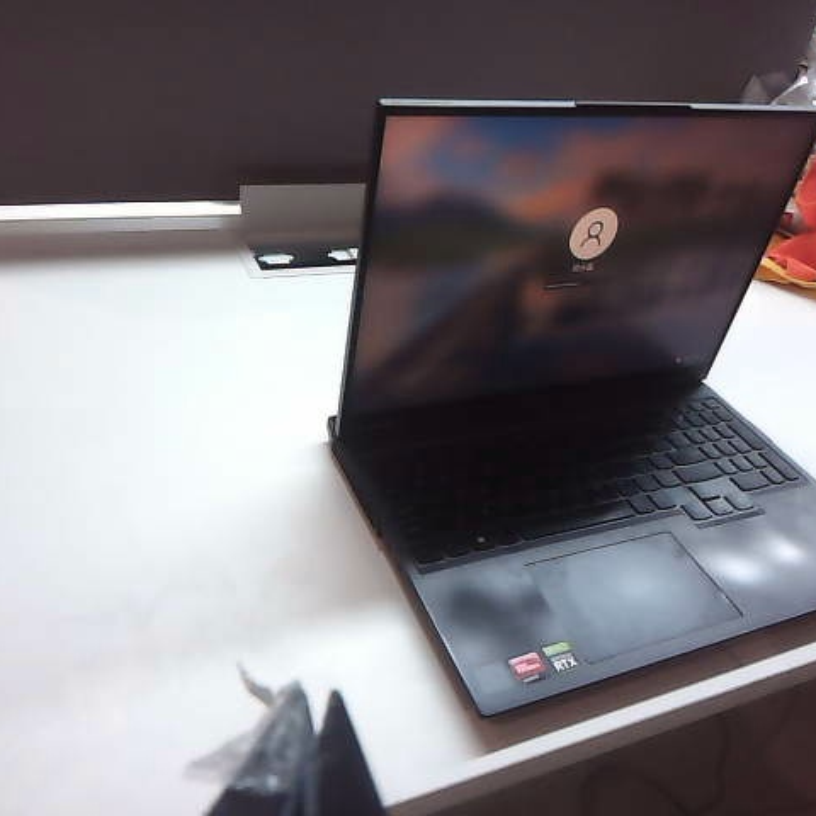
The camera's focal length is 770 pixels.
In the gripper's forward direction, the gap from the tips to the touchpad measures 310 mm.
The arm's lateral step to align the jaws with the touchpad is 156 mm right.
